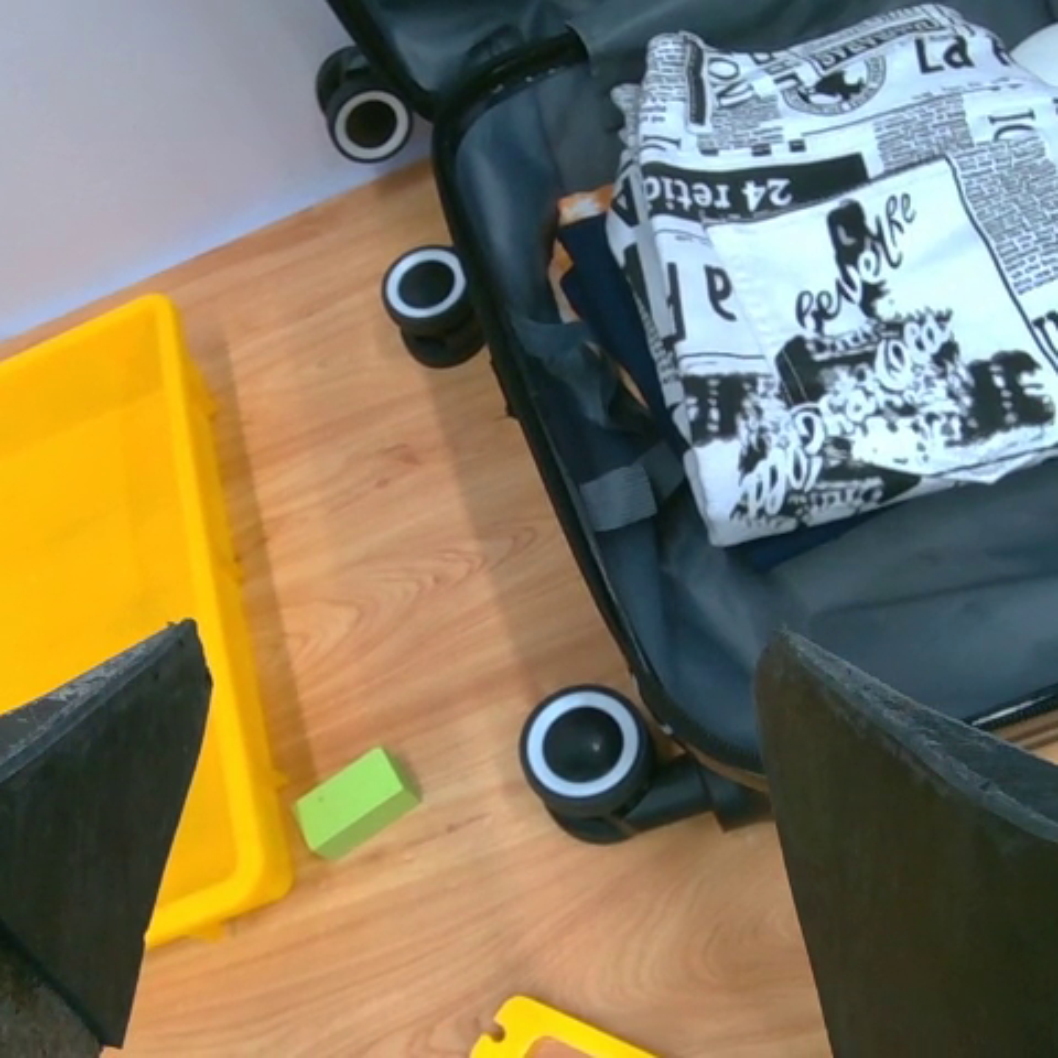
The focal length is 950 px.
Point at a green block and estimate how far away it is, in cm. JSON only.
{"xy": [353, 796], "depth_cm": 42.4}
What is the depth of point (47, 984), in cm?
9.4
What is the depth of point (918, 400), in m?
0.358
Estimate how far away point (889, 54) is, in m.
0.446
